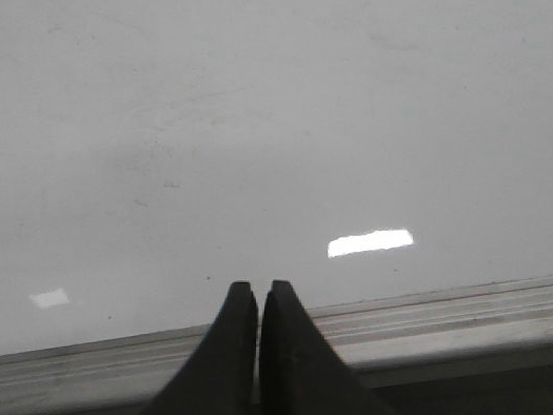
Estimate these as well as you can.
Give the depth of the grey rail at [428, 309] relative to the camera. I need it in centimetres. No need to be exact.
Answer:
approx. 18 centimetres
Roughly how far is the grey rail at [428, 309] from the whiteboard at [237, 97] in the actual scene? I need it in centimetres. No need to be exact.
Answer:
approx. 10 centimetres
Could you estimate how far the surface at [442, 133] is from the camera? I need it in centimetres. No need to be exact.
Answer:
approx. 19 centimetres
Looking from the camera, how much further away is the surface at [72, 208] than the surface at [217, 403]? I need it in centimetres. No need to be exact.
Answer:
approx. 11 centimetres
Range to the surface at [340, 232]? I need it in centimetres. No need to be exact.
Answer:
approx. 18 centimetres
